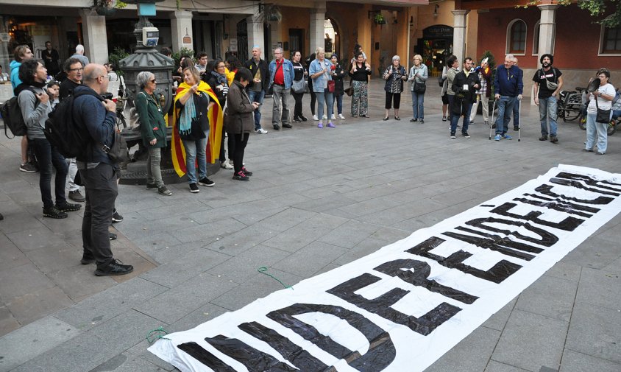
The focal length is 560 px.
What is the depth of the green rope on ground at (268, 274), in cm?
528.1
